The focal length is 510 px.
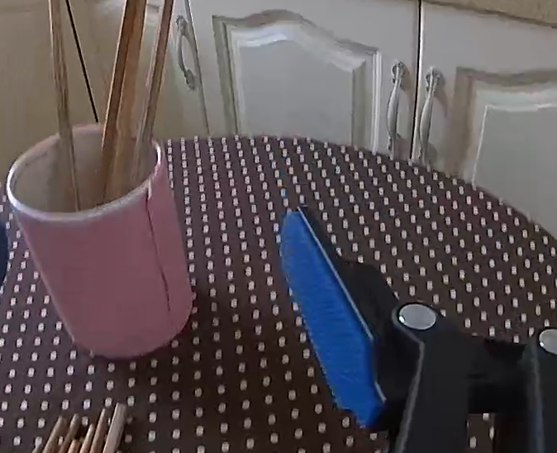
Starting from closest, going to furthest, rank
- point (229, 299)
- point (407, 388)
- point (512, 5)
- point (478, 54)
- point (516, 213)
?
point (407, 388), point (229, 299), point (516, 213), point (512, 5), point (478, 54)

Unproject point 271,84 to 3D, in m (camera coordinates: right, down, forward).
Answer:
(-0.009, -0.223, 0.792)

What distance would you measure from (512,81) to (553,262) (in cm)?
31.0

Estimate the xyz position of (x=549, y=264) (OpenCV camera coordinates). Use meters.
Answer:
(0.187, 0.038, 0.316)

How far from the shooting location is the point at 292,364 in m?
0.283

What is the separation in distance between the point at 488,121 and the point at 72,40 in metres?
0.924

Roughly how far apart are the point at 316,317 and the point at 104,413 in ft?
0.634

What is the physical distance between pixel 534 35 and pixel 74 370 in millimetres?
538

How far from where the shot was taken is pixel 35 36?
97.3cm

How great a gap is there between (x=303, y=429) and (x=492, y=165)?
491mm

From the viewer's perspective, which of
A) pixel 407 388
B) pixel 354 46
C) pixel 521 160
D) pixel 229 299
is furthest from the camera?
pixel 354 46

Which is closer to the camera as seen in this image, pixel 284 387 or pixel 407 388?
pixel 407 388

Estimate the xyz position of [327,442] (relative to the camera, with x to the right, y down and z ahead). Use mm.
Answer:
(31, 112, 246)

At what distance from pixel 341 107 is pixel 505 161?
0.841 feet

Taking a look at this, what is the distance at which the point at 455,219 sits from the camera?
0.356m

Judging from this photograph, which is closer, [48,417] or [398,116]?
[48,417]

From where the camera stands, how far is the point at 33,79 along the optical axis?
1.016m

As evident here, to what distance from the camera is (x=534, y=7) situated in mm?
466

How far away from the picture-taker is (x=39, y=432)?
24.3 cm

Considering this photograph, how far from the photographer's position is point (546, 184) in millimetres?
593

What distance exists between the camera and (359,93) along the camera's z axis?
0.698 metres

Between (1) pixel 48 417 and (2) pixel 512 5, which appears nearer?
(1) pixel 48 417

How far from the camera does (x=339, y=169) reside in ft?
1.351
